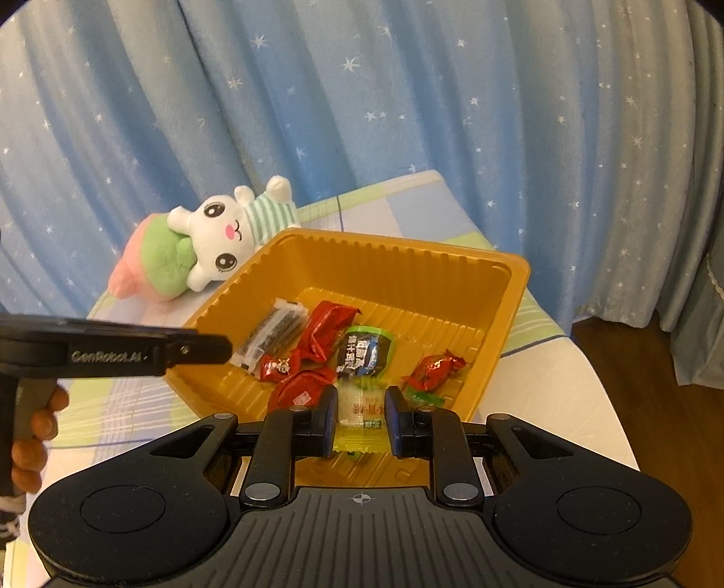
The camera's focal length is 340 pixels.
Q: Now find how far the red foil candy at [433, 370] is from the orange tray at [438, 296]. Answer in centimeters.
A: 7.4 cm
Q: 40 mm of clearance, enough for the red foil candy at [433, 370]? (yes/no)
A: Yes
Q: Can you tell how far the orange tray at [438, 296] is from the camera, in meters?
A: 0.287 m
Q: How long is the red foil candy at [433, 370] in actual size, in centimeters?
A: 4.0 cm
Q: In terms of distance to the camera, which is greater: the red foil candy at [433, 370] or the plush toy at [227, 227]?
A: The plush toy
